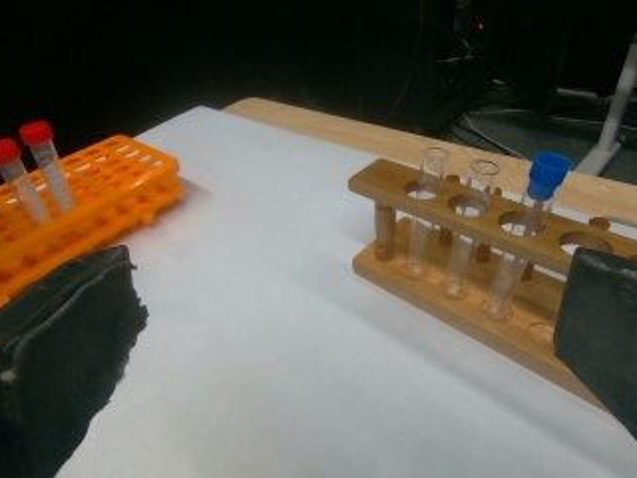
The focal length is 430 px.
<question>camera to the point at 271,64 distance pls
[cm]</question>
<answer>160.0 cm</answer>
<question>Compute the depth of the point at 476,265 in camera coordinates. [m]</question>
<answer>0.309 m</answer>
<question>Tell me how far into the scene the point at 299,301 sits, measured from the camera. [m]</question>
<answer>0.320 m</answer>
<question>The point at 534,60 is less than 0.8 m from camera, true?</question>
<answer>no</answer>
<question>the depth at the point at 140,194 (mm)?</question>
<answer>397 mm</answer>
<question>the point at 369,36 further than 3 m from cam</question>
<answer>no</answer>
